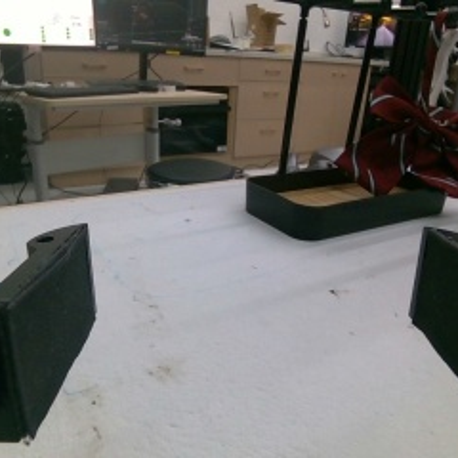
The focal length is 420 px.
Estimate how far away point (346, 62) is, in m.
3.114
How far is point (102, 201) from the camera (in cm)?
41.4
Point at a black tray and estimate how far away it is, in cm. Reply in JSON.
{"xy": [308, 224], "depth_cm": 33.7}
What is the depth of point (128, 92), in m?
1.573
